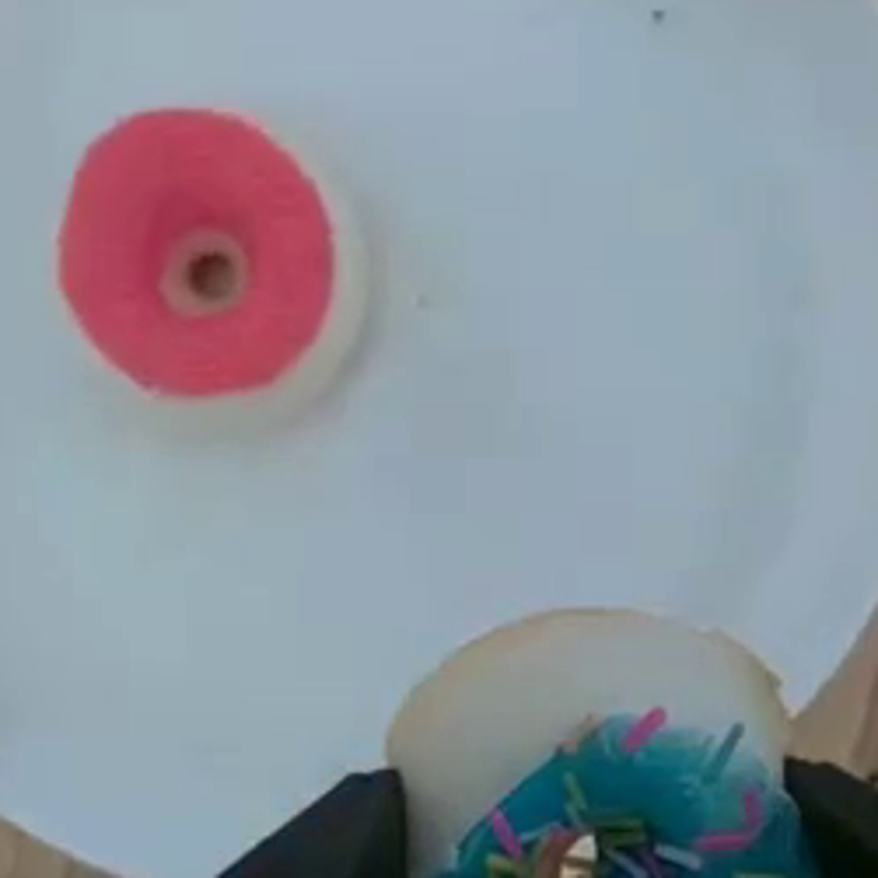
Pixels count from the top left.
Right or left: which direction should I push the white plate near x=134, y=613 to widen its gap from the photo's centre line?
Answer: Left
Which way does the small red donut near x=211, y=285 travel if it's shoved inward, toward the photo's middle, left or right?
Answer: Right
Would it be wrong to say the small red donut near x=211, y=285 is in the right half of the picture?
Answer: Yes
